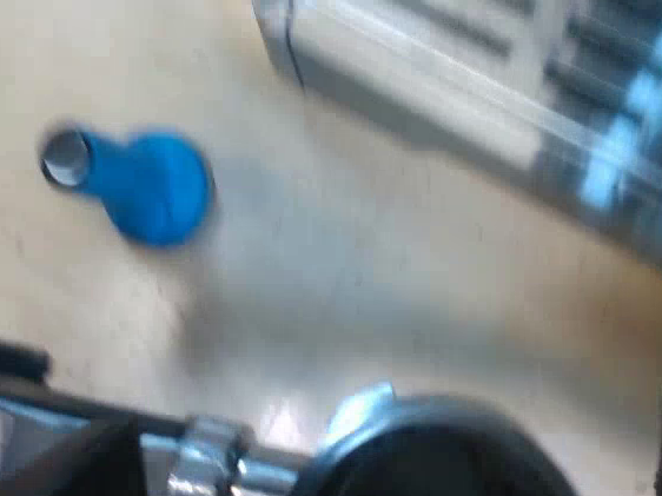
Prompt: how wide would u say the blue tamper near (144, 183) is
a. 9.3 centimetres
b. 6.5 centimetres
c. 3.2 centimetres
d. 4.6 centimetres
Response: d.

